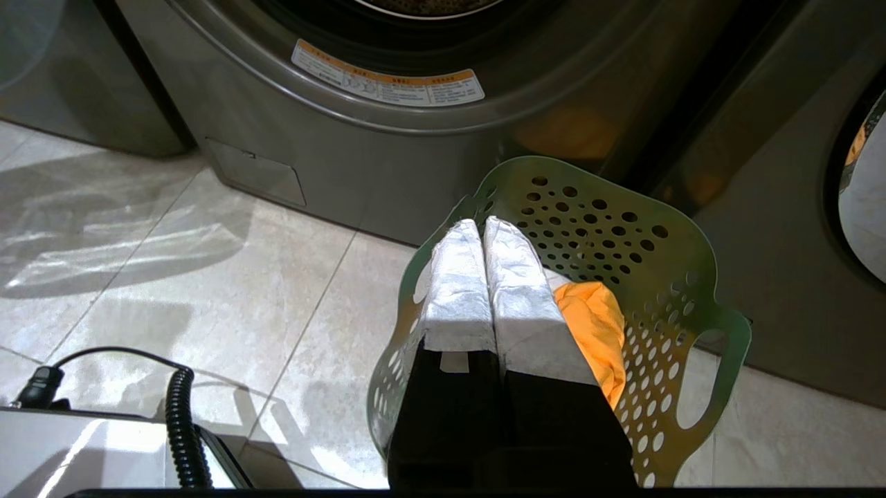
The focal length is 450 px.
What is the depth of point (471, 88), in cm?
51.2
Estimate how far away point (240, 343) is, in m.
0.698
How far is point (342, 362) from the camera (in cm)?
69.6
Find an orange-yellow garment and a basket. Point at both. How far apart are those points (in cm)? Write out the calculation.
Orange-yellow garment: pixel (585, 299), depth ≈ 60.5 cm
Basket: pixel (613, 237), depth ≈ 57.9 cm
Offset in the image plane ≈ 8.8 cm
Depth offset = 60.5 − 57.9 = 2.6 cm
Total distance = √(offset in the image plane² + depth offset²) = √(8.8² + 2.6²) = 9.2 cm
